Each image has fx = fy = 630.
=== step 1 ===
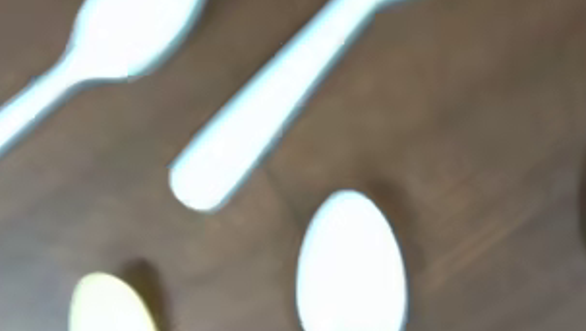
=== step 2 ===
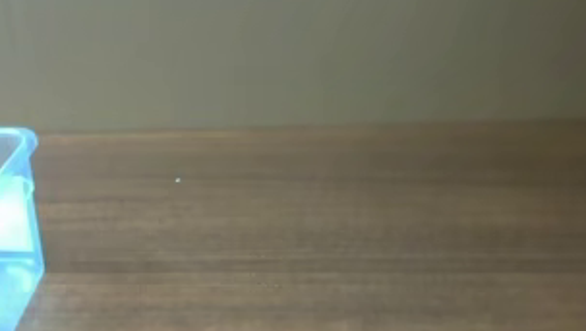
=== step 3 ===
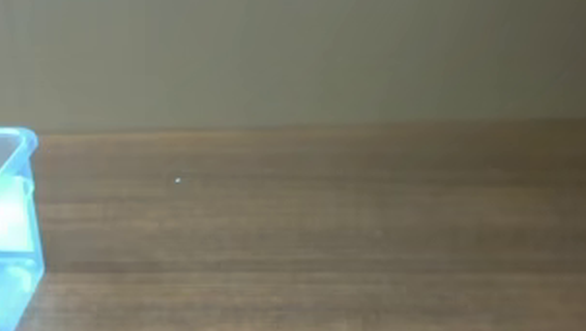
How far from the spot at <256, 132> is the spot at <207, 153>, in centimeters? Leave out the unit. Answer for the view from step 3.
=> 6.1
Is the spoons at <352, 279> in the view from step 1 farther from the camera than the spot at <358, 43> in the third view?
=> no
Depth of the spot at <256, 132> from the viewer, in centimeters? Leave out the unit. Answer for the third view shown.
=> 61.6
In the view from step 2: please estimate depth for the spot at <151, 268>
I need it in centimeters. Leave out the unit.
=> 42.7
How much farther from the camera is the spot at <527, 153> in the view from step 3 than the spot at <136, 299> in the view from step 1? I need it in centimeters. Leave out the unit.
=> 34.2
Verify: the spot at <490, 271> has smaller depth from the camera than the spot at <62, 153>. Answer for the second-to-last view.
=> yes
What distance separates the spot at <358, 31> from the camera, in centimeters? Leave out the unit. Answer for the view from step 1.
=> 24.4
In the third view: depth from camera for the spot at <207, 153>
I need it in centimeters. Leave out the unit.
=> 57.8
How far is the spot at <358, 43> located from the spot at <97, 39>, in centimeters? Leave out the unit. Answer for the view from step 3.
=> 24.6
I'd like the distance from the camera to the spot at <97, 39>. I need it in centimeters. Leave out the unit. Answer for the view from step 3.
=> 58.0
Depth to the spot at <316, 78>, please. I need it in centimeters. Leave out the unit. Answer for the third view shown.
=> 61.1
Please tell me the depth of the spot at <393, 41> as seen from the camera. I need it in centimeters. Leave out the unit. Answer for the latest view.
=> 59.6
